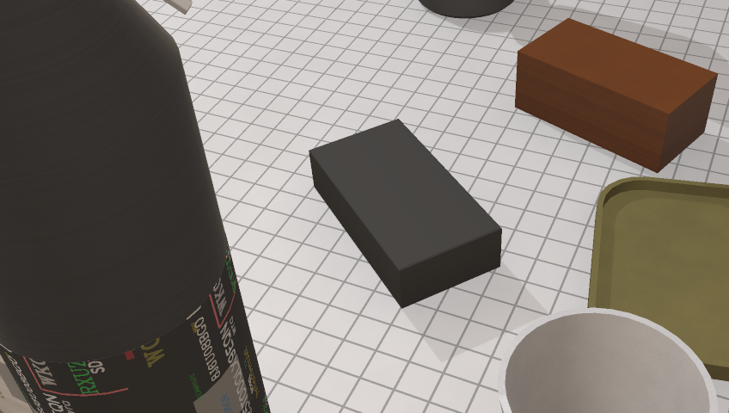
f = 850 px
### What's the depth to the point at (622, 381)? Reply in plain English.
It's 37.8 cm away.

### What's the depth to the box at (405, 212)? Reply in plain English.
It's 49.6 cm away.

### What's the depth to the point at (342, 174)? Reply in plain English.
It's 52.6 cm away.

